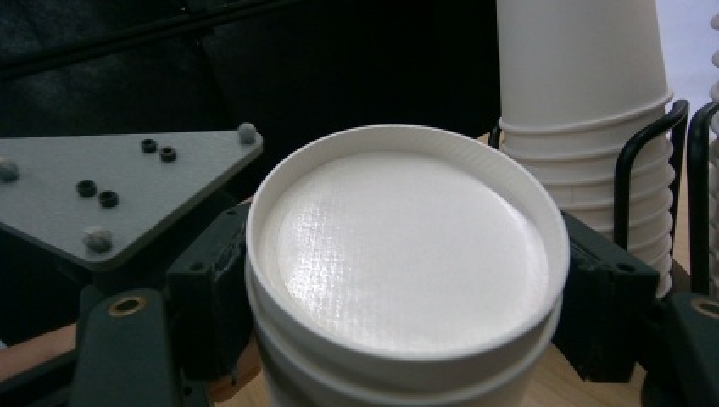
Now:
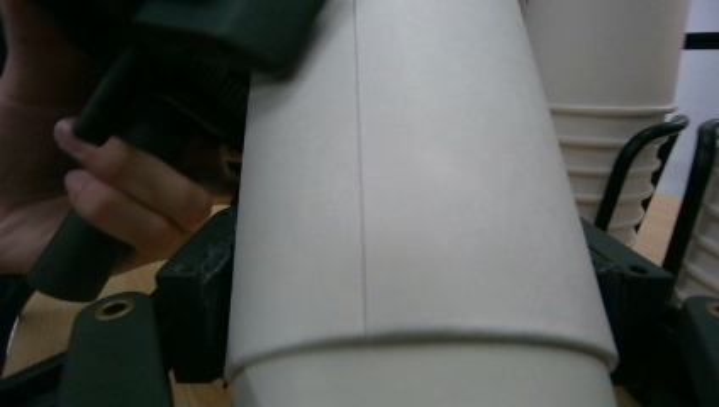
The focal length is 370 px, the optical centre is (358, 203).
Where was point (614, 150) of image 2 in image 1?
[613, 156]
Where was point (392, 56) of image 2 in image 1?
[344, 220]
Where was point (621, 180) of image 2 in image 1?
[627, 182]
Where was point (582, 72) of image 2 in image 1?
[561, 91]
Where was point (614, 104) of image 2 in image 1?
[601, 114]
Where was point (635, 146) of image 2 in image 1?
[631, 150]
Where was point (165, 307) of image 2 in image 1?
on the gripper
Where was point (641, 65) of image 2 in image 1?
[618, 72]
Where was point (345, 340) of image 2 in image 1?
out of view
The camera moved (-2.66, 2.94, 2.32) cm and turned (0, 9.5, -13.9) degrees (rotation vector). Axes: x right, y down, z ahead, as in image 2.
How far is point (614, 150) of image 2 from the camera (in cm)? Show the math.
Same point in image 1: (613, 156)
Lens distortion: small
Corrected for the turn = (613, 156) rotated by (0, -9.5, 13.9) degrees = (535, 210)
Disparity in x = 535 - 614 = -79 px
Pixels from centre = 535 - 358 = 177 px
Depth = (focal length · move right - pixels from centre · move ahead) / disparity = (370 · (-2.66) - 177 · 2.32) / (-79) = (-984.2 - 410.64) / (-79) = -1394.84 / (-79) = 17.7 cm
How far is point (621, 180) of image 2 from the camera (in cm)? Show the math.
Same point in image 1: (627, 182)
Lens distortion: small
Corrected for the turn = (627, 182) rotated by (0, -9.5, 13.9) degrees = (541, 236)
Disparity in x = 541 - 621 = -80 px
Pixels from centre = 541 - 358 = 183 px
Depth = (focal length · move right - pixels from centre · move ahead) / disparity = (370 · (-2.66) - 183 · 2.32) / (-80) = (-984.2 - 424.56) / (-80) = -1408.76 / (-80) = 17.6 cm
